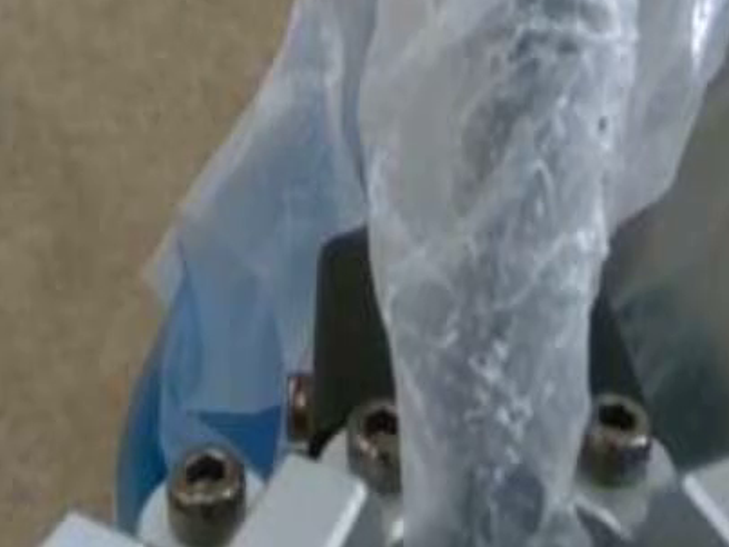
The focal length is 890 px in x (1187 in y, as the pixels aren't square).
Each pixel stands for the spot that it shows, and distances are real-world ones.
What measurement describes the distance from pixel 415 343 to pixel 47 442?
0.300 m

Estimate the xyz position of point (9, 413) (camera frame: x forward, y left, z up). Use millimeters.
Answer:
(365, 146, -43)

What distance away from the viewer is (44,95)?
403mm

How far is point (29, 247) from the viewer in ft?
1.259

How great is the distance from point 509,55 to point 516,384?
2.7 cm

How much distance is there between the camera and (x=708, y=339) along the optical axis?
25.2 centimetres

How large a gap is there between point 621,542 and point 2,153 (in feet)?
1.161

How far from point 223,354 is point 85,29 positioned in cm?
28.1

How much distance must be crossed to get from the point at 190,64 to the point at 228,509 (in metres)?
0.347

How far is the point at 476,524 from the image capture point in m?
0.098

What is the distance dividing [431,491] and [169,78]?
0.347m

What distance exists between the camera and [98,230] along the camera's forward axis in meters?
0.393

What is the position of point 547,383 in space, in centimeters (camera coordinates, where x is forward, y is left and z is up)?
(9.8, -2.0, -0.9)

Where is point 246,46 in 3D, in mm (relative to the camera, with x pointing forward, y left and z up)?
(434, 58, 85)

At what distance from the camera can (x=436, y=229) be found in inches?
3.94

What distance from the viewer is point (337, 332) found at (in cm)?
12.4

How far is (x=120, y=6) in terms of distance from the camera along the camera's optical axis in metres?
0.423

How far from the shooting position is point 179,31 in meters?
0.427
